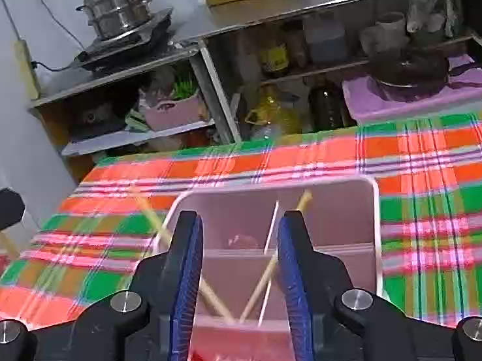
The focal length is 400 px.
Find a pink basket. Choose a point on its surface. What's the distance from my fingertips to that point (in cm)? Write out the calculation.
Where the fingertips would meet: at (240, 234), depth ≈ 12.9 cm
Pink basket: at (168, 113), depth ≈ 141.1 cm
Forward = object depth - fingertip depth = 141.1 - 12.9 = 128.2 cm
Right of the fingertips ≈ -24.2 cm
Down from the fingertips ≈ -7.0 cm
Straight-line distance = √(forward² + right² + down²) = √(128.2² + (-24.2)² + (-7.0)²) = 130.7 cm
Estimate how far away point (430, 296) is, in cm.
29.1
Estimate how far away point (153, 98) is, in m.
1.441
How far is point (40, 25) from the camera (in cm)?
154.7
